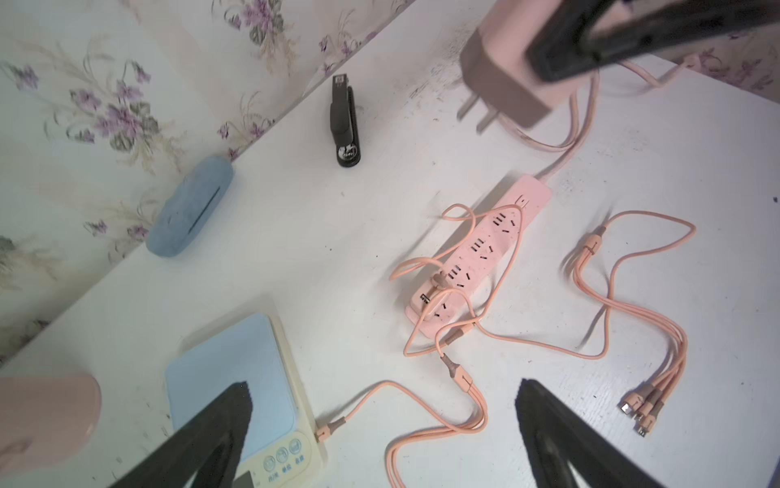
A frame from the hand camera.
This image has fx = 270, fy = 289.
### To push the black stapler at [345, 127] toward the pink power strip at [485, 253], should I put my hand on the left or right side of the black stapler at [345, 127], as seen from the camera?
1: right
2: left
2

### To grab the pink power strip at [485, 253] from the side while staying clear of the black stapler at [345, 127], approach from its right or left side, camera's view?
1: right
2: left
1

